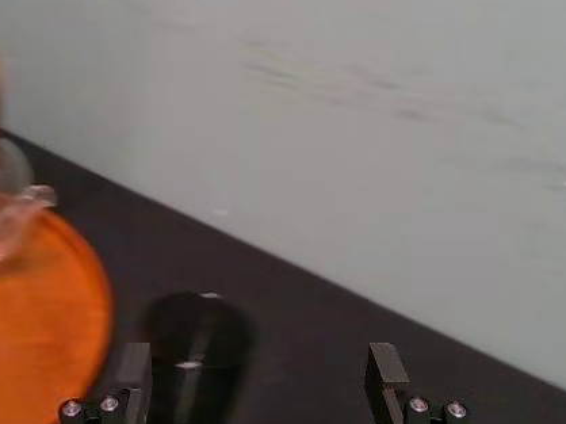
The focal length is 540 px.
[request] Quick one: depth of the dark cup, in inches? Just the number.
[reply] 13.2
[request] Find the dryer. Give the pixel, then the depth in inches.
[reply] Not visible.
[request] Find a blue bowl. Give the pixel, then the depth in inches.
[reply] No blue bowl in view.
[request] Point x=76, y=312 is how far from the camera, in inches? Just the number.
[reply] 14.1
